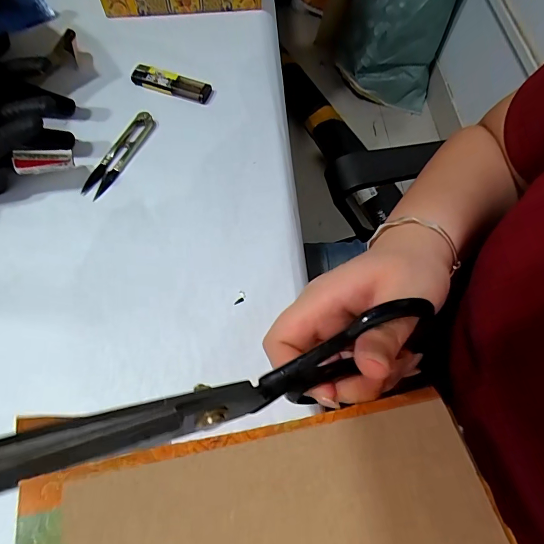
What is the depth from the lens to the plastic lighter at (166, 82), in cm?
38.3
